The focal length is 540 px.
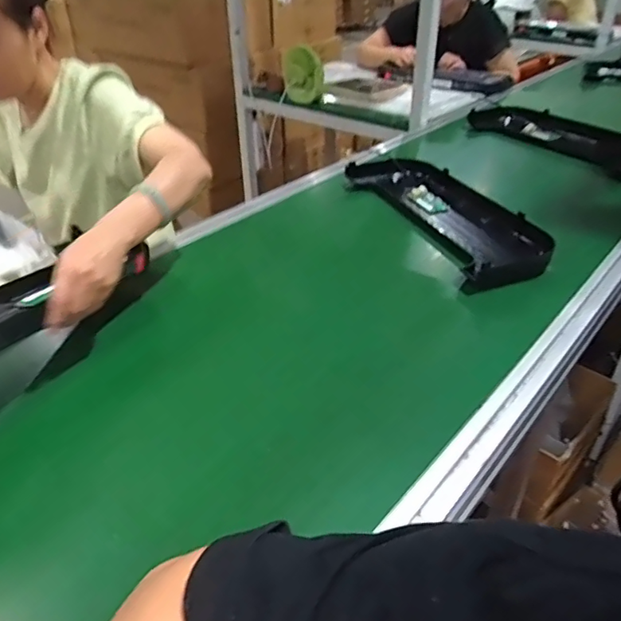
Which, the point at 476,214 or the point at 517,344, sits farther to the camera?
the point at 476,214

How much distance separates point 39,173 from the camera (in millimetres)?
1032

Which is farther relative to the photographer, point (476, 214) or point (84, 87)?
point (476, 214)

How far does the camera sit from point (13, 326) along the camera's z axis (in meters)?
0.59

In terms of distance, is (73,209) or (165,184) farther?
(73,209)

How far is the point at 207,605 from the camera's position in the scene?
0.28m

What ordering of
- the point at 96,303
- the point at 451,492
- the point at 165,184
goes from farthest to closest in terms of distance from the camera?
the point at 165,184
the point at 96,303
the point at 451,492

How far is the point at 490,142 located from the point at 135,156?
1057 mm

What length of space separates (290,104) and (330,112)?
144mm

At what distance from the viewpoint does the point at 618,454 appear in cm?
124.8

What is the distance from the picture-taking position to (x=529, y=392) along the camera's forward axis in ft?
2.21

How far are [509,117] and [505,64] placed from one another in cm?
70.5

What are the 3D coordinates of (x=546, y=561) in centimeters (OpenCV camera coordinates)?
(8.3, 8.8, 18.9)

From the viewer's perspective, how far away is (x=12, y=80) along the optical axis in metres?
0.91

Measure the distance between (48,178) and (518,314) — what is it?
2.923 feet

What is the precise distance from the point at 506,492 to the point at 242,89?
1575mm

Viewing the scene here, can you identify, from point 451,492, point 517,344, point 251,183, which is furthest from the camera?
point 251,183

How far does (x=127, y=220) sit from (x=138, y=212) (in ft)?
0.08

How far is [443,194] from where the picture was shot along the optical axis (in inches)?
44.13

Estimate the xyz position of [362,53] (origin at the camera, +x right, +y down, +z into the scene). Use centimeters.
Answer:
(20.9, -103.1, 216.0)

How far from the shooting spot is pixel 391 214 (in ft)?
3.54

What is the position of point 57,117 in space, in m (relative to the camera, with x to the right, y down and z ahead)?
(-0.447, -0.341, 0.952)

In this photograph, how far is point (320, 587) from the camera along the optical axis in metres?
0.26
